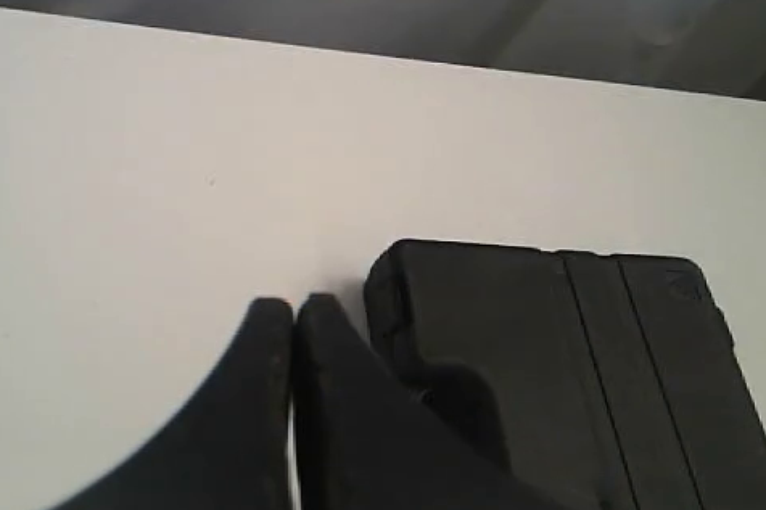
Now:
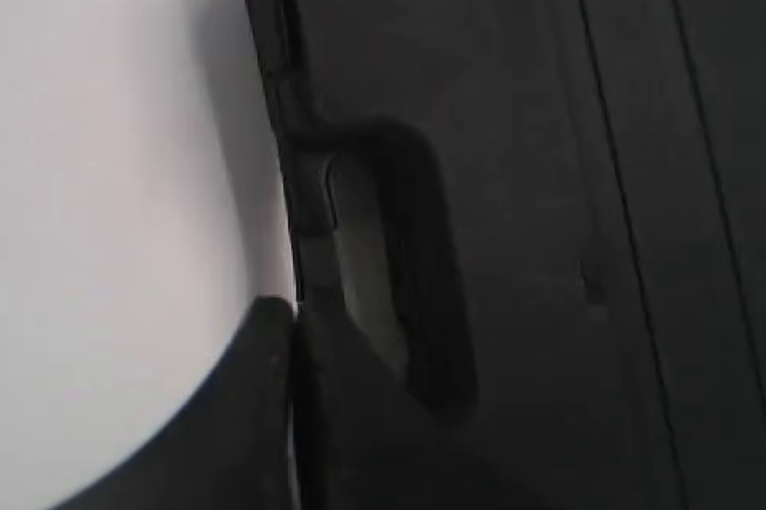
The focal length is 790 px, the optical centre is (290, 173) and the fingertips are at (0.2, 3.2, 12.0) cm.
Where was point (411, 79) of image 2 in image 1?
[477, 342]
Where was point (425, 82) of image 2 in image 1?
[486, 346]
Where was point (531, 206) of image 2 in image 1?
[558, 436]
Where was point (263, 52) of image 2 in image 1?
[375, 325]
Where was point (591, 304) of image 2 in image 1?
out of view
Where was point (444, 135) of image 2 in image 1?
[498, 381]
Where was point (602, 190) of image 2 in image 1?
[604, 434]
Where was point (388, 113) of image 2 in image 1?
[463, 362]
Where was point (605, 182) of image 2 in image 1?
[606, 429]
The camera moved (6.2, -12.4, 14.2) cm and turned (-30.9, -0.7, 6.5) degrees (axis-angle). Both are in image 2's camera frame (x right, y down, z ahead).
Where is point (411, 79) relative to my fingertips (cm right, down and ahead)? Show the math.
In image 1: (477, 342)
Lens distortion: small
With the camera's turn undone = (477, 342) rotated by (30.9, 0.7, -6.5) degrees = (489, -120)
Parallax in y = -120 − 79 = -199 px
Pixels from centre = -120 − 173 = -293 px
Depth = (focal length × move down − pixels from centre × move ahead) / parallax = (790 × (-12.4) − (-293) × 14.2) / (-199) = (-9796 − (-4160.6)) / (-199) = -5635.4 / (-199) = 28.3 cm
Right of the camera = (x − centre x) × depth / focal length = (411 − 290) × 28.3 / 790 = 4.3 cm
Down from the camera = (y − centre y) × depth / focal length = (79 − 173) × 28.3 / 790 = -3.4 cm
Offset = (right, down, depth) − fingertips = (4.3, -3.4, 28.3) − (0.2, 3.2, 12.0) = (4.1, -6.6, 16.3) cm
Would closing now pinch that exact spot? no
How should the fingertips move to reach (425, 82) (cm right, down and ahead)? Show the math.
In image 1: (486, 346)
Lens distortion: small
With the camera's turn undone = (486, 346) rotated by (30.9, 0.7, -6.5) degrees = (498, -117)
Parallax in y = -117 − 82 = -199 px
Pixels from centre = -117 − 173 = -290 px
Depth = (focal length × move down − pixels from centre × move ahead) / parallax = (790 × (-12.4) − (-290) × 14.2) / (-199) = (-9796 − (-4118)) / (-199) = -5678 / (-199) = 28.5 cm
Right of the camera = (x − centre x) × depth / focal length = (425 − 290) × 28.5 / 790 = 4.9 cm
Down from the camera = (y − centre y) × depth / focal length = (82 − 173) × 28.5 / 790 = -3.3 cm
Offset = (right, down, depth) − fingertips = (4.9, -3.3, 28.5) − (0.2, 3.2, 12.0) = (4.7, -6.5, 16.5) cm
Would closing now pinch that exact spot? no
